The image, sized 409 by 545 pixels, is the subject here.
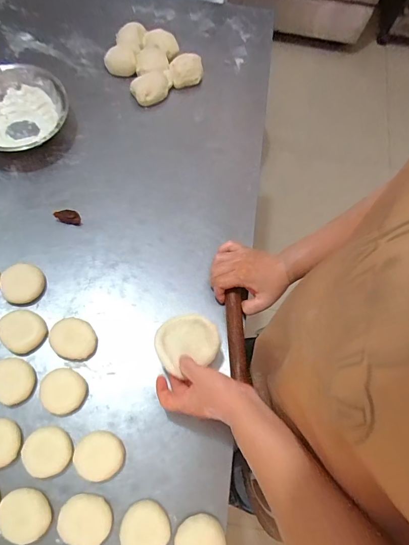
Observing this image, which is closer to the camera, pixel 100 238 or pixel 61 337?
pixel 61 337

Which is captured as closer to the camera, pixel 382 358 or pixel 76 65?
pixel 382 358

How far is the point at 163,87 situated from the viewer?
2.484 ft

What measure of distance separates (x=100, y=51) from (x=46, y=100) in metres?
0.19

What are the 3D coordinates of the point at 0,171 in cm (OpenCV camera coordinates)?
(-38.4, -18.4, 65.7)

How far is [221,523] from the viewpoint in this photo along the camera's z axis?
457 mm

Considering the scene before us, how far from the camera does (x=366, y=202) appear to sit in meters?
0.52

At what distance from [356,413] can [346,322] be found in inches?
2.67

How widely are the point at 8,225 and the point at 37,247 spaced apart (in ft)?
0.22

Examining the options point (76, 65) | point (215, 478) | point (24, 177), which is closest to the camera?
point (215, 478)

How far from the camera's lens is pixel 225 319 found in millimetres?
589

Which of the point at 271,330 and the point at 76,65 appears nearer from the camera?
the point at 271,330

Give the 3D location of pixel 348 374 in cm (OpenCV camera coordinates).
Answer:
(9.6, 7.1, 24.3)

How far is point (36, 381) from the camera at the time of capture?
50.1 centimetres

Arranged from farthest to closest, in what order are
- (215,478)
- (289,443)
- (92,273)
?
(92,273)
(215,478)
(289,443)

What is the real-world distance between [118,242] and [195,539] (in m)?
0.47

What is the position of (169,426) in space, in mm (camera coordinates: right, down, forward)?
(-53, 234, 500)

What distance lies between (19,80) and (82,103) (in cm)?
12.3

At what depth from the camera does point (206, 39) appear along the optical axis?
0.84 metres

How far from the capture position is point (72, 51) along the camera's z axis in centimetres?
79.8

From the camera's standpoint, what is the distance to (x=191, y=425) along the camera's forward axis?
50.6cm

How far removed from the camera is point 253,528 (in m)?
1.14

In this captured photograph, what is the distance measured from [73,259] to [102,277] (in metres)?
0.07
